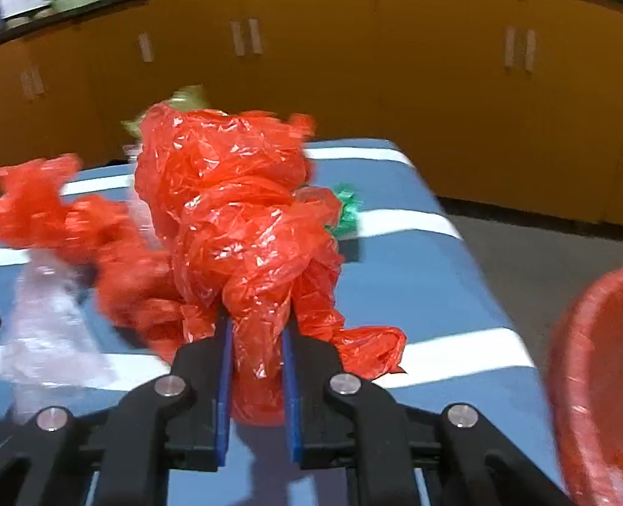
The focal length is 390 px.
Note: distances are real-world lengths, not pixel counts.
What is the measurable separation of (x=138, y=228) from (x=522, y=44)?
3.230 ft

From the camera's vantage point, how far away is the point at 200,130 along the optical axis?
0.442 feet

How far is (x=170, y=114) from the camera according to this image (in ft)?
0.467

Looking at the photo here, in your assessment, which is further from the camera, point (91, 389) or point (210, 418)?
point (91, 389)

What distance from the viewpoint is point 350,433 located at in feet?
0.233

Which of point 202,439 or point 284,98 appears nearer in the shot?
point 202,439

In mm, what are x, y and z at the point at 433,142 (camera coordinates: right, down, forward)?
(358, -308, 1038)

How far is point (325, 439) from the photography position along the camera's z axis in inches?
2.74

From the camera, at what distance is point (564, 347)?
214mm

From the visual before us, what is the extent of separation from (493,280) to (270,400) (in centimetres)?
98.6

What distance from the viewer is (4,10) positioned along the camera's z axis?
1.127m

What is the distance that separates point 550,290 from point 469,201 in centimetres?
43.9

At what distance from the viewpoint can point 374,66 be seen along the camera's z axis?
37.39 inches

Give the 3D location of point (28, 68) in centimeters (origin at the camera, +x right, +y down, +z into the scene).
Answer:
(-99.4, -64.9, 97.8)

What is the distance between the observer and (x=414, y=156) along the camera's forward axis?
3.572ft

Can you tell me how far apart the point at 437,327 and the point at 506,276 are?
85.3 centimetres

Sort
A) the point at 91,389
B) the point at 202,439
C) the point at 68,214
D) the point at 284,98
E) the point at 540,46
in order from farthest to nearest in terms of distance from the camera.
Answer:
the point at 284,98, the point at 540,46, the point at 68,214, the point at 91,389, the point at 202,439

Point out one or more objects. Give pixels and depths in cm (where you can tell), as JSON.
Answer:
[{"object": "green wrapper", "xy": [347, 210]}, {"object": "blue striped table", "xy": [441, 310], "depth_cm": 24.8}, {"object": "crumpled red plastic bag", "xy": [234, 235], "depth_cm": 11.2}]
